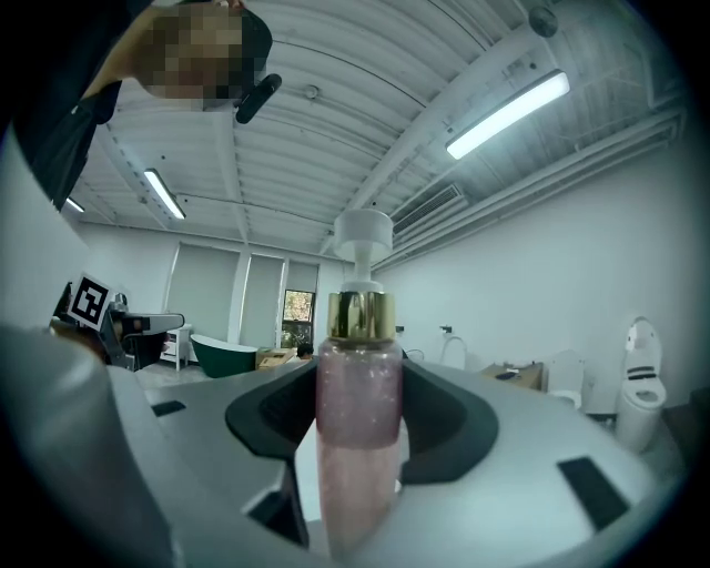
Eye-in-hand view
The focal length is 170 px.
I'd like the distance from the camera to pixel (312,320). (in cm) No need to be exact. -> Maybe 395cm.
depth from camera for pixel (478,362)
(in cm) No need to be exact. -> It's about 189cm away.
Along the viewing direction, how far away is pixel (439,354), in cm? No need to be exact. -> Pixel (439,354) sits about 249cm away.
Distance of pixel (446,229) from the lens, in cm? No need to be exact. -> 224cm from the camera.
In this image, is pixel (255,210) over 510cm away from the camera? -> No.
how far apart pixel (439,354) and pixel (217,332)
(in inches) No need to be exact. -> roughly 169in
